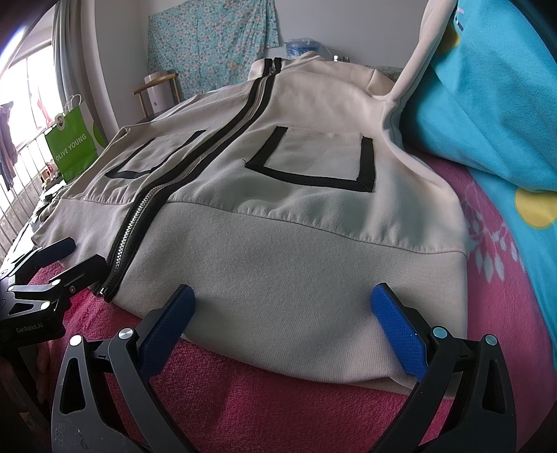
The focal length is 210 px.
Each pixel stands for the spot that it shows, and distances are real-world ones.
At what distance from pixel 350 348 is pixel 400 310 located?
33mm

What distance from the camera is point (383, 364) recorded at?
7.8cm

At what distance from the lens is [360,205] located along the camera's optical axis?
0.487 ft

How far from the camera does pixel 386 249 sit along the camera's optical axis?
12.6 centimetres

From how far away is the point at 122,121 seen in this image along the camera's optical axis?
1349mm

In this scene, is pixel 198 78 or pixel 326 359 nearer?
pixel 326 359

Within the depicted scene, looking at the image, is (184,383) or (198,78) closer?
(184,383)

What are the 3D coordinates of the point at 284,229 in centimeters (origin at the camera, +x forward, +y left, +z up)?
(13.4, 0.0, 0.3)

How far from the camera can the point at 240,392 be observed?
0.269 ft

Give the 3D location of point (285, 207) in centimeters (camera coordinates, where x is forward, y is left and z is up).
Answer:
(14.6, 0.0, 1.8)

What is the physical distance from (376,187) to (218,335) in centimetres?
15.7

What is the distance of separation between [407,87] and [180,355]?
1.117ft

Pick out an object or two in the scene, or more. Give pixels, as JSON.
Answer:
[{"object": "zipper", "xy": [139, 227]}]

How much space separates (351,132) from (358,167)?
8.6cm

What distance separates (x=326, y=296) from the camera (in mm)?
108

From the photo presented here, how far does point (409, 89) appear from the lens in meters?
0.189

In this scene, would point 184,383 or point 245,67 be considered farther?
point 245,67

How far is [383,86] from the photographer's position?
1.028 feet
